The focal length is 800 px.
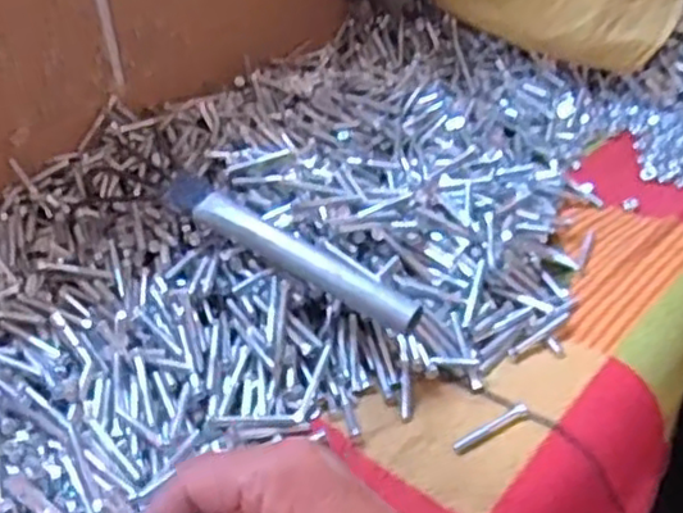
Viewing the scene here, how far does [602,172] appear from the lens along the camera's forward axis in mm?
812

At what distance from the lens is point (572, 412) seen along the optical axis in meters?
0.554

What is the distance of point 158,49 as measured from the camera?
0.751 meters

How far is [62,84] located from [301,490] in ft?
1.611

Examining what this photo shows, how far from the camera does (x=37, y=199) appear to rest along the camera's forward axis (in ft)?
2.186

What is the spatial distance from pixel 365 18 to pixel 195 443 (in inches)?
22.76

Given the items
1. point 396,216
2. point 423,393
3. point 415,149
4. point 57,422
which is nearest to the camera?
point 57,422

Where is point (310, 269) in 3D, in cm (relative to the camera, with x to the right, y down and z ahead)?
(-2.2, 0.9, 55.8)

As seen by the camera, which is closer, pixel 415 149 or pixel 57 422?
pixel 57 422

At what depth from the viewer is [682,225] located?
0.714 metres

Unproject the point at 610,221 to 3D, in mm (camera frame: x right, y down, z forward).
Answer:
(247, -33, 744)

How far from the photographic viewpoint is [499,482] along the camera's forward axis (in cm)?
51.0

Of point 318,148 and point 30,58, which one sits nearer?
point 30,58

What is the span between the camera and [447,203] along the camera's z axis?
2.169ft

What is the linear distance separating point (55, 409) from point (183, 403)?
0.275ft

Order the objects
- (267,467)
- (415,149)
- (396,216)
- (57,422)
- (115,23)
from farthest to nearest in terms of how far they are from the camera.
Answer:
(415,149) → (115,23) → (396,216) → (57,422) → (267,467)

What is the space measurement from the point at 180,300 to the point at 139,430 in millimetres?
104

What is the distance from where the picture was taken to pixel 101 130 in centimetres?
72.2

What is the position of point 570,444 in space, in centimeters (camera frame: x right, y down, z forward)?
(14.9, 12.2, 53.5)

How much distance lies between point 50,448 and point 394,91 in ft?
1.579

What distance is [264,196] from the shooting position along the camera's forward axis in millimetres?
648

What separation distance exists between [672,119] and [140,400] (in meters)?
0.644
